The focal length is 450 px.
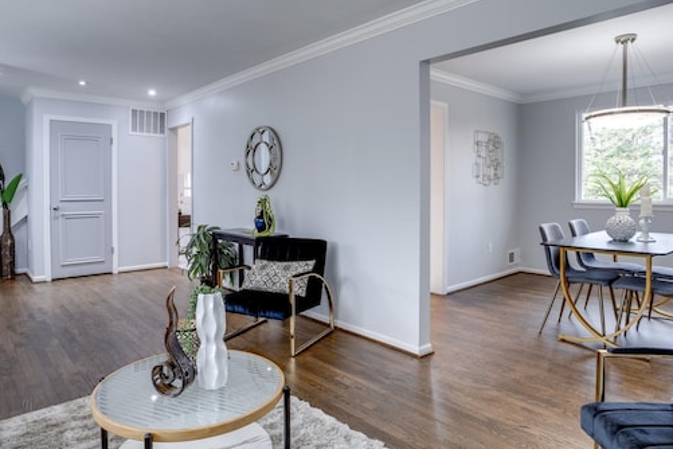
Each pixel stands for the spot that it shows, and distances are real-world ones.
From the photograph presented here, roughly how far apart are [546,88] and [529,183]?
134cm

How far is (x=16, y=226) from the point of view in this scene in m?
6.20

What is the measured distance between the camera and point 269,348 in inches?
138

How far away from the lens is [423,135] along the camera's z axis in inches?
130

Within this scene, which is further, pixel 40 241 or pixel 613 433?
pixel 40 241

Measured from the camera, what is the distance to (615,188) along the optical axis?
170 inches

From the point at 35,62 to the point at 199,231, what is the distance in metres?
2.39

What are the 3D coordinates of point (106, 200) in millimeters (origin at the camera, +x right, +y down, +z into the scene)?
(-3288, -337, 6175)

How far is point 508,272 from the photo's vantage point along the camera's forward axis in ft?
21.1

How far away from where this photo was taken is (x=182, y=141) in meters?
9.87

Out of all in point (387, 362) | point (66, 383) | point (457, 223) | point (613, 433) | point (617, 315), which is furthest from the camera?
point (457, 223)

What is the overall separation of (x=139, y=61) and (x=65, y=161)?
2.32 m

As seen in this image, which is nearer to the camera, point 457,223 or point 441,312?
point 441,312

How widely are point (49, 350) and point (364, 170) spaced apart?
2856mm

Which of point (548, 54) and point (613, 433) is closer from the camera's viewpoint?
point (613, 433)

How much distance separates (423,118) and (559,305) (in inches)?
110

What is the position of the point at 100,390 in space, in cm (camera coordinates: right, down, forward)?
(-98, 68, 181)

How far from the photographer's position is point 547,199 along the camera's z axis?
6.47 meters

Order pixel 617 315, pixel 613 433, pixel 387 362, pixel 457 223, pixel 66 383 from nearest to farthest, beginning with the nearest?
pixel 613 433 → pixel 66 383 → pixel 387 362 → pixel 617 315 → pixel 457 223

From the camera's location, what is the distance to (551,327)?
4121 millimetres

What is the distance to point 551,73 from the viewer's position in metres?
5.26

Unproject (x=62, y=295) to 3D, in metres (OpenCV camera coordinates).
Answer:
(-3.20, 0.82, 5.04)

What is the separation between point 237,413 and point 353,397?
3.92 feet
